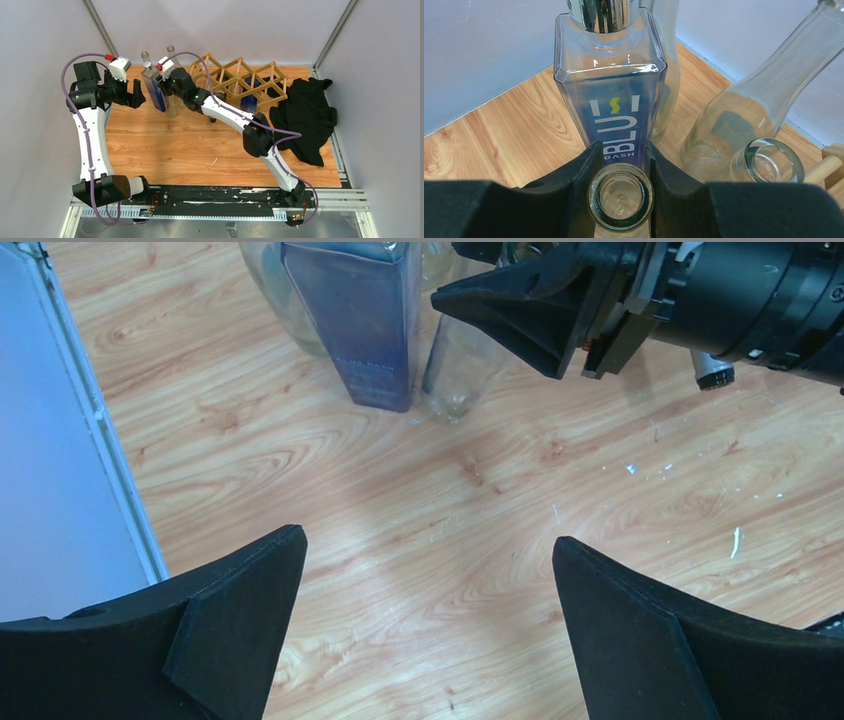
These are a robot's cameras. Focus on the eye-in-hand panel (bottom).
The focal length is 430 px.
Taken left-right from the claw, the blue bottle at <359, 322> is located 4.0 cm left.
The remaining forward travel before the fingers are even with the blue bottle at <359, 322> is 13.8 cm.
